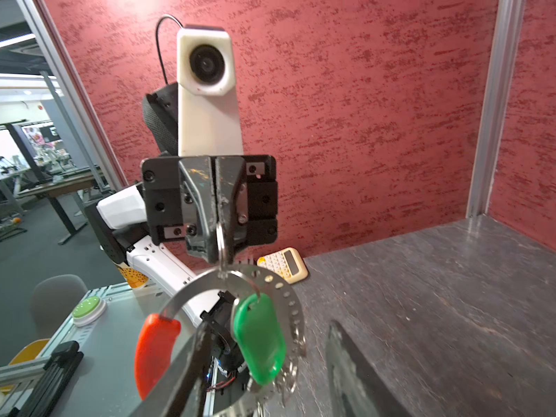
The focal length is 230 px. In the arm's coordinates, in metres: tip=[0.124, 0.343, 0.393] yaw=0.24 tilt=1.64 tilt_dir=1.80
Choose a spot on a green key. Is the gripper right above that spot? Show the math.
Green key: pixel (260, 343)
Going straight down, the gripper lands at: (266, 352)
Gap right in the picture ≈ -0.002 m
Gap up in the picture ≈ 0.003 m
Picture right, in the arm's axes = (cos(yaw), sin(yaw)) = (cos(0.24), sin(0.24)) = (0.971, 0.238)
Picture up, in the arm's axes = (-sin(yaw), cos(yaw)) = (-0.238, 0.971)
Move = gap right * picture right + gap up * picture up = -0.002 * (0.971, 0.238) + 0.003 * (-0.238, 0.971) = (-0.003, 0.002) m
Goal = tip + move = (0.124, 0.343) + (-0.003, 0.002) = (0.121, 0.345) m
Length of the move = sqrt((-0.003)^2 + 0.002^2) = 0.004 m
Lined up (within 0.02 m)? 0.004 < 0.02, so yes
